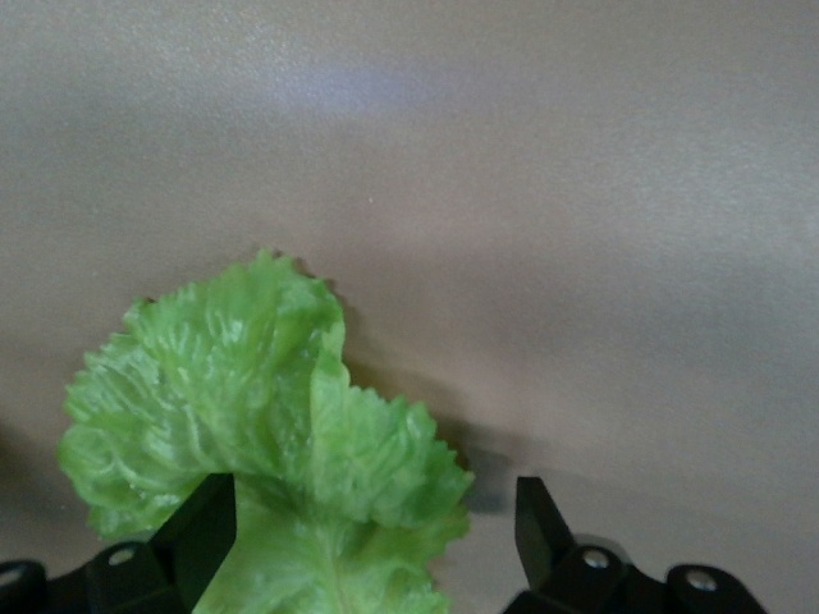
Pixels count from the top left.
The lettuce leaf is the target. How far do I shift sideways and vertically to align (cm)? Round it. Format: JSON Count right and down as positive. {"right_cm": -4, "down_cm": -4}
